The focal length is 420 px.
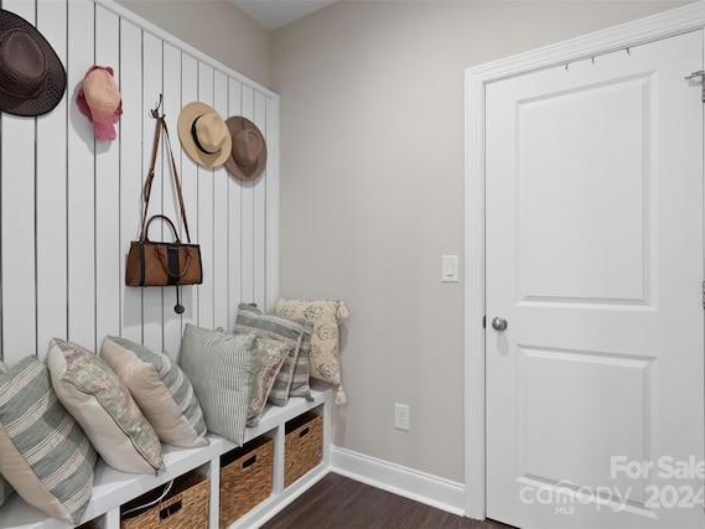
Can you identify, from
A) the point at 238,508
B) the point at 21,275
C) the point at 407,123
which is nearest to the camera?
the point at 21,275

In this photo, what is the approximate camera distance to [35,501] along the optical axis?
119cm

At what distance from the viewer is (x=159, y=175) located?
6.39 feet

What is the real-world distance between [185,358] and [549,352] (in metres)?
1.59

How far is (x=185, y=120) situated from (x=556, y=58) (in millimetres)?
1691

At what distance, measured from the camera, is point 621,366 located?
169cm

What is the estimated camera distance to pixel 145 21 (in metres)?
1.87

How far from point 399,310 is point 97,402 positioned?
1.38 m

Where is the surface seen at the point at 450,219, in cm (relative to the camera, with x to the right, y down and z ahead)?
(47, -21, 203)

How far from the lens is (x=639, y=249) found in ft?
5.42

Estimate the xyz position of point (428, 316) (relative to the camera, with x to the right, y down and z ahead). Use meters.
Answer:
(0.37, 0.26, 2.10)

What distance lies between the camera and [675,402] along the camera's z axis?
5.25 ft

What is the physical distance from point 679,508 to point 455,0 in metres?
2.32

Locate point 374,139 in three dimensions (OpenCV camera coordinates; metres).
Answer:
(0.12, -0.66, 2.26)

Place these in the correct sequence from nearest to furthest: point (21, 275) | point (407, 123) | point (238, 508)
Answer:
point (21, 275) → point (238, 508) → point (407, 123)

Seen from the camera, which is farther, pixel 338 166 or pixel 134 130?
pixel 338 166

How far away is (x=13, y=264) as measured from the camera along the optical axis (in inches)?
58.2

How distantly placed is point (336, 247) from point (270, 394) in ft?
2.83

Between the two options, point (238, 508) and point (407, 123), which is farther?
point (407, 123)

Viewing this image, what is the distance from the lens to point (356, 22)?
91.8 inches

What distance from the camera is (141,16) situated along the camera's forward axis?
191 centimetres

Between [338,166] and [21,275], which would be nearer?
[21,275]

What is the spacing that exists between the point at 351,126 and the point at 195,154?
0.84m
